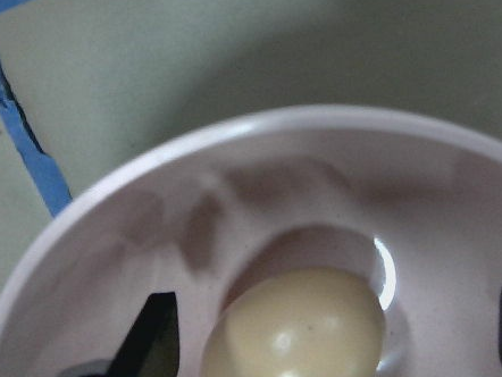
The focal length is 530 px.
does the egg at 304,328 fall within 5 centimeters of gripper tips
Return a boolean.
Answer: true
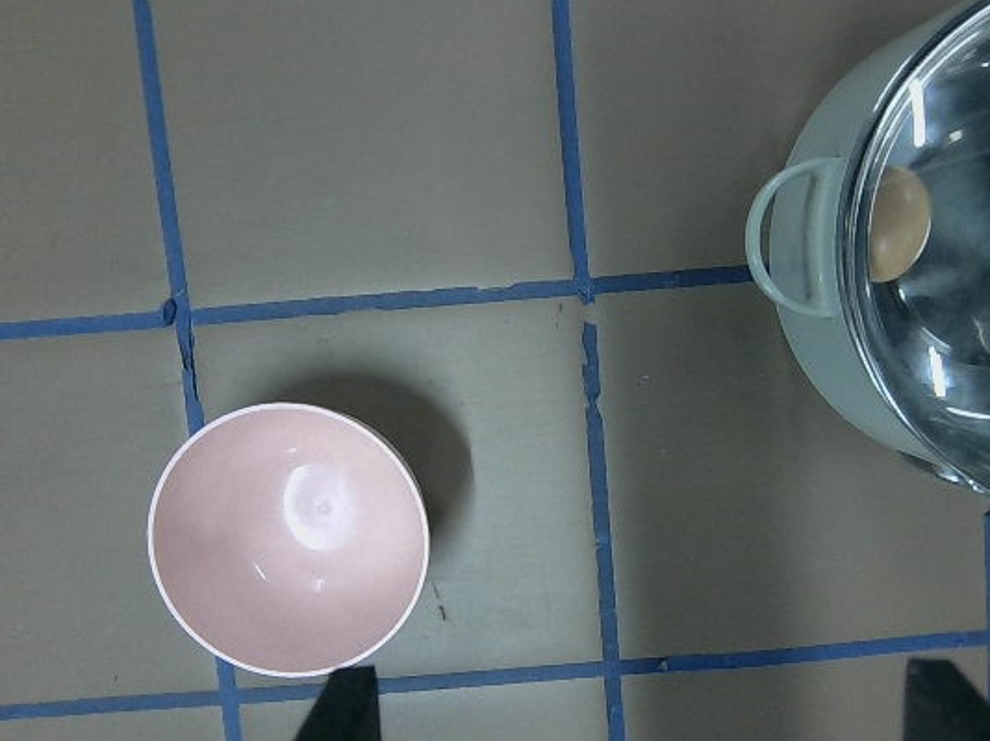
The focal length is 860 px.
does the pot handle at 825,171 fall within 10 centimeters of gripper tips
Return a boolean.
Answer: false
